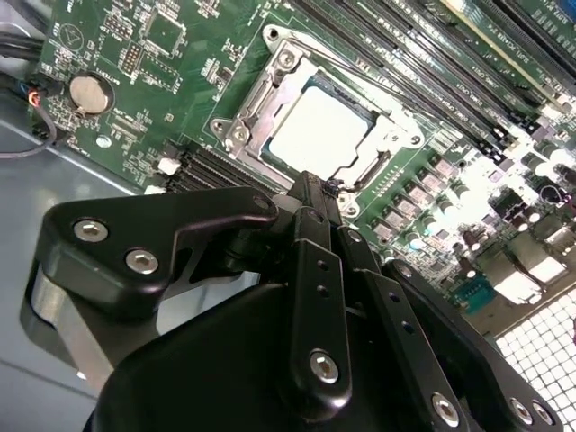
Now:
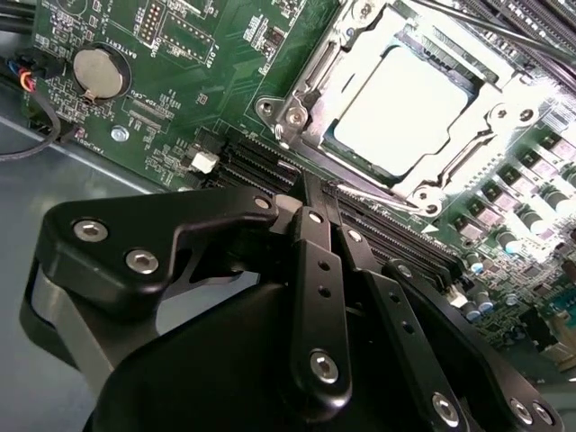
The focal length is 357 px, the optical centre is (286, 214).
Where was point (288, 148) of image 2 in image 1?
[235, 158]
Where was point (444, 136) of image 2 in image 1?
[353, 153]
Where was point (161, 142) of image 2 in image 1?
[136, 150]
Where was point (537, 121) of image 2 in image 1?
[425, 145]
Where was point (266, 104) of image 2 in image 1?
[219, 124]
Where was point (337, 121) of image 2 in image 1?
[271, 138]
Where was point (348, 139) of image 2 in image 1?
[280, 152]
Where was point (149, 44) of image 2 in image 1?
[130, 75]
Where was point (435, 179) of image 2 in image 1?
[351, 187]
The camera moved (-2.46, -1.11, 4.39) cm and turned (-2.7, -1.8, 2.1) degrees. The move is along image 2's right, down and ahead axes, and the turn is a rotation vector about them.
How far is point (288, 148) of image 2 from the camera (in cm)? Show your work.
Match in image 1: (235, 158)
Lens distortion: small
Corrected for the turn = (235, 158) rotated by (2.7, 1.8, -2.1) degrees = (244, 143)
Shift in x = 244 − 288 = -44 px
Pixels from centre = 244 − 286 = -42 px
Depth = (focal length × move right − pixels from centre × move ahead) / shift = (357 × (-2.46) − (-42) × 4.39) / (-44) = (-878.22 − (-184.38)) / (-44) = -693.84 / (-44) = 15.8 cm
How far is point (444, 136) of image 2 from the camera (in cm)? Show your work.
Match in image 1: (353, 153)
Lens distortion: small
Corrected for the turn = (353, 153) rotated by (2.7, 1.8, -2.1) degrees = (363, 132)
Shift in x = 363 − 444 = -81 px
Pixels from centre = 363 − 286 = 77 px
Depth = (focal length × move right − pixels from centre × move ahead) / shift = (357 × (-2.46) − 77 × 4.39) / (-81) = (-878.22 − 338.03) / (-81) = -1216.25 / (-81) = 15.0 cm
